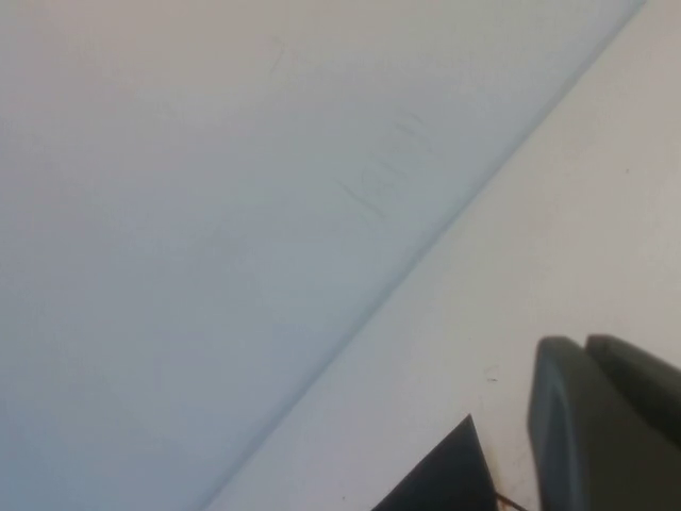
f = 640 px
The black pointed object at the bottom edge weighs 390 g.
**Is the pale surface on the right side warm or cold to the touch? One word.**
Unknown

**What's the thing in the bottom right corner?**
It looks like a dark, blurry gripper finger or jaw close to the camera.

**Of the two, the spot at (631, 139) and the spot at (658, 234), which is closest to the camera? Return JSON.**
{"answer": "spot at (658, 234)"}

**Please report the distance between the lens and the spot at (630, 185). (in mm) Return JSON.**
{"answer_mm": 524}

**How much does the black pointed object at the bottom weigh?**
390 g

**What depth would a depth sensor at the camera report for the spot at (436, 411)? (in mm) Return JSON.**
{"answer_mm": 574}

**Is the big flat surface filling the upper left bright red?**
No, it's pale bluish-white.

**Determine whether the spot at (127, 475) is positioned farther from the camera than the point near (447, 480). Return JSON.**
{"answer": true}

